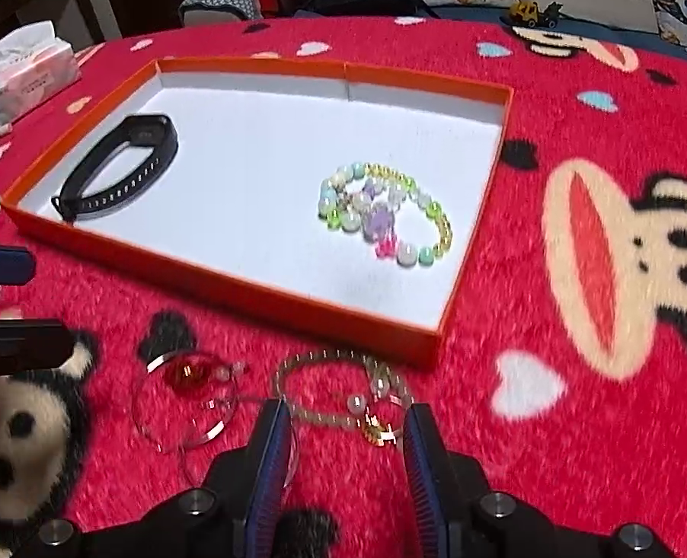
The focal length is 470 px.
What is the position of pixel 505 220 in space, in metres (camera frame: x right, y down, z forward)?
(0.087, -0.032, 0.240)

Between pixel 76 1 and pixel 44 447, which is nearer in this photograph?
pixel 44 447

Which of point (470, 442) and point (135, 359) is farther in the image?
point (135, 359)

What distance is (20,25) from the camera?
2.169 metres

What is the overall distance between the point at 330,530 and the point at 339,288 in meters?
0.110

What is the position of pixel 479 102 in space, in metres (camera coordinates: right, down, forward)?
(0.090, -0.117, 0.285)

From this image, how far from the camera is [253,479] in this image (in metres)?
0.089

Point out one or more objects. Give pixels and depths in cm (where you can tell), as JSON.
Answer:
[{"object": "gold bead chain", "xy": [351, 388]}, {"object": "red charm", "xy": [186, 376], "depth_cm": 20.0}, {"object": "sofa", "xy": [602, 36]}, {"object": "black wristband", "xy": [121, 176]}, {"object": "orange-rimmed white tray", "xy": [244, 289], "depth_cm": 19.6}, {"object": "tissue pack", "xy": [30, 75], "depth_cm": 41.9}]

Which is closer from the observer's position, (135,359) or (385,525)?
(385,525)

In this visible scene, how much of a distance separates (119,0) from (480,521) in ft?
9.293

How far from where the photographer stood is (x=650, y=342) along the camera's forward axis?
0.181m

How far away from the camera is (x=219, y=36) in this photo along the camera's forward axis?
47.1 centimetres

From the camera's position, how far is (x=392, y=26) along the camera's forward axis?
0.426 meters

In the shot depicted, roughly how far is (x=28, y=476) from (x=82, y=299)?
10.5 cm

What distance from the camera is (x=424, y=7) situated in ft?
4.035

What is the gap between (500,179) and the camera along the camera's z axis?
26.1 cm

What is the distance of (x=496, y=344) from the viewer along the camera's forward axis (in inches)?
7.67

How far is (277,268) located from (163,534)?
0.171m
